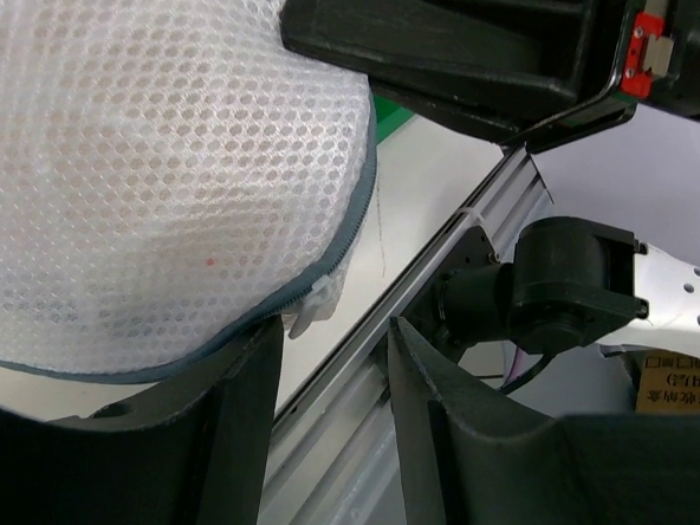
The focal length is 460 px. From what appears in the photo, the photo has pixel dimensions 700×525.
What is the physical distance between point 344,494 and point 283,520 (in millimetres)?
49

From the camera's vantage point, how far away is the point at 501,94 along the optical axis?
0.123 meters

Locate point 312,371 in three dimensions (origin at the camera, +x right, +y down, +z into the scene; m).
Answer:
(-0.025, 0.074, 0.311)

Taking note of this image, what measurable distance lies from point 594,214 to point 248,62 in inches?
23.15

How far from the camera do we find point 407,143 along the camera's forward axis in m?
0.432

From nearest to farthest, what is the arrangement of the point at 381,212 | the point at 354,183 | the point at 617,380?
the point at 354,183
the point at 381,212
the point at 617,380

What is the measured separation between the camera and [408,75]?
0.124 m

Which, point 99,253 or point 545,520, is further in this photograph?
point 99,253

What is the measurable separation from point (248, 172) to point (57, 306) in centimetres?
6.0

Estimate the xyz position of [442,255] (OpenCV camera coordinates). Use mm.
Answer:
(83, -6, 416)

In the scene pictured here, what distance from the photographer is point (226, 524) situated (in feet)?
0.286

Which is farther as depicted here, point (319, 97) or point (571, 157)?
point (571, 157)

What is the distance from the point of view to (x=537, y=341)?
315 millimetres

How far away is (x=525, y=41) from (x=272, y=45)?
6.9cm

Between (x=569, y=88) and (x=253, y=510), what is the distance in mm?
132

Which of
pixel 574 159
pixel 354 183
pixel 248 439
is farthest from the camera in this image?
pixel 574 159

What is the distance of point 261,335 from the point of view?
123 millimetres

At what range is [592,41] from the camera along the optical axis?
11.8 centimetres

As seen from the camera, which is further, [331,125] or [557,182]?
[557,182]

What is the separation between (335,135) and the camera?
0.123 m

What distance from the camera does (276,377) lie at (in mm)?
140

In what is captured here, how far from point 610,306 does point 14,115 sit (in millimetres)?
304

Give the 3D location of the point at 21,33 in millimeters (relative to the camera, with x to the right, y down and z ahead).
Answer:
(-75, -52, 106)
